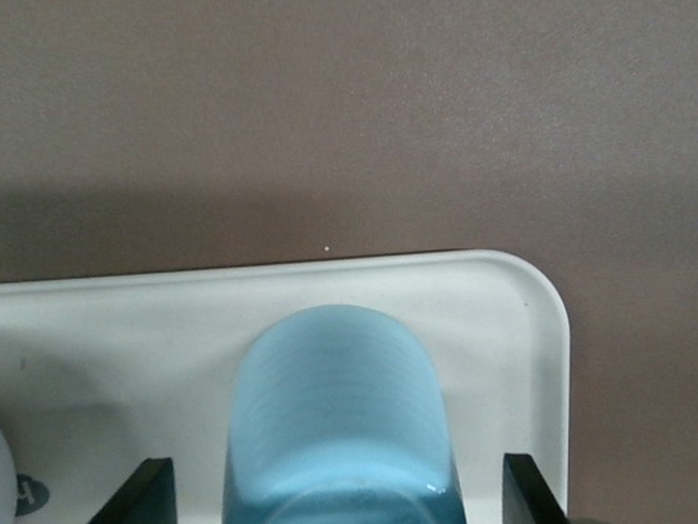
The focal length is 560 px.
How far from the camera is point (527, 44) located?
186 millimetres

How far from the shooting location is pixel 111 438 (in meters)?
0.199

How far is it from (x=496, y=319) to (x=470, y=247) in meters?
0.028

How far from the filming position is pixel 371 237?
194 millimetres

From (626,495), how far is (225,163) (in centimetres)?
20.3

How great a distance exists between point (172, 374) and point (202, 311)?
0.025 m

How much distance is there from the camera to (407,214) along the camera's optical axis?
0.636ft

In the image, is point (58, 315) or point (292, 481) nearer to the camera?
point (292, 481)

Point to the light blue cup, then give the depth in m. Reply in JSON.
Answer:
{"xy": [341, 436], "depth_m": 0.124}

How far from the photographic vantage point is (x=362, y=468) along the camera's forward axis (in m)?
0.118

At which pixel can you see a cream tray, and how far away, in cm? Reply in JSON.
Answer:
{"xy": [127, 322], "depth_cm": 19.2}

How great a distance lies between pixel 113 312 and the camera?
191 millimetres

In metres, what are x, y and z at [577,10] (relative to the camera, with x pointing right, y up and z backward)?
(0.078, 0.086, -0.185)

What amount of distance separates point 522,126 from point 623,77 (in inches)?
1.59

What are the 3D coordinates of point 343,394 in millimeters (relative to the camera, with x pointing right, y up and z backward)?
(-1, -33, -141)

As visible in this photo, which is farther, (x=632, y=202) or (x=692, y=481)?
(x=692, y=481)

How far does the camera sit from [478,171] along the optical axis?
19.3 centimetres

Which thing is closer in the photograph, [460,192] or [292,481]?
[292,481]

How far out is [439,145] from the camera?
0.190 metres
